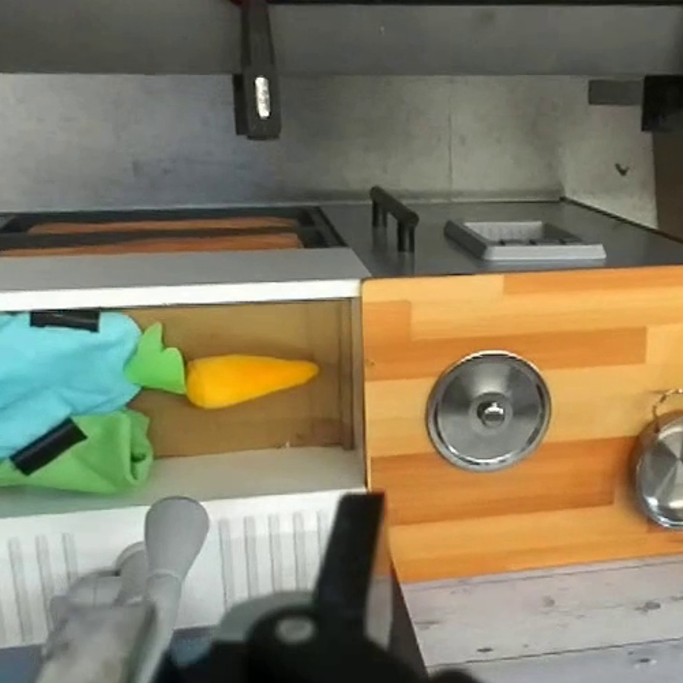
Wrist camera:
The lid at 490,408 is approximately 9.7 cm in width.
